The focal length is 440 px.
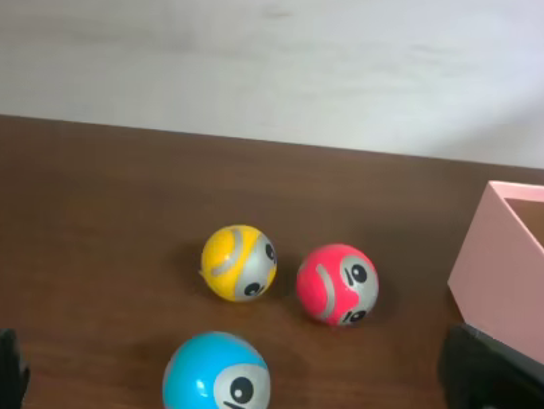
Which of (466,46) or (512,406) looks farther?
(466,46)

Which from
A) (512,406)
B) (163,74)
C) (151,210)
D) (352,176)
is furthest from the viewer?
(163,74)

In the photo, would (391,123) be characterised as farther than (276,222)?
Yes

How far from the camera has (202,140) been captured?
62.4cm

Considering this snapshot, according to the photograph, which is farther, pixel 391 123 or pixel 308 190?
pixel 391 123

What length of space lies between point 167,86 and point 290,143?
0.198 meters

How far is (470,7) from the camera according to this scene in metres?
0.548

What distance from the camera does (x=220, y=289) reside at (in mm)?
329

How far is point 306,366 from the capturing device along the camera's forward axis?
0.998 feet

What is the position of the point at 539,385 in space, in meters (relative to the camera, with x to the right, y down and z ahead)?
(0.041, 0.028, 0.070)

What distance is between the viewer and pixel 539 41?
56.3 centimetres

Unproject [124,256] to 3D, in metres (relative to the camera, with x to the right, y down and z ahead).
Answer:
(-0.134, 0.047, 0.385)

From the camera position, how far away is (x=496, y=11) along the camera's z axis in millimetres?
549

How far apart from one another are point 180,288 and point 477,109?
1.561 ft

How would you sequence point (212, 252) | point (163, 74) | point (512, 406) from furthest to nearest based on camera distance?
point (163, 74), point (212, 252), point (512, 406)

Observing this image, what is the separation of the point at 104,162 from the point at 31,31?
236 millimetres

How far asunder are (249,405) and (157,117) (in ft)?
1.656

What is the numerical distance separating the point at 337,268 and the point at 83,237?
242 mm

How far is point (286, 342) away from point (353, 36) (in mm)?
416

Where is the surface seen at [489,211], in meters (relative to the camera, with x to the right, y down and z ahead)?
(0.161, 0.005, 0.336)

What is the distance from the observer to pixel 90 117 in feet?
2.123

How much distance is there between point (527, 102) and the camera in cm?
60.1

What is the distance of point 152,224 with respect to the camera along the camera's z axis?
433 mm
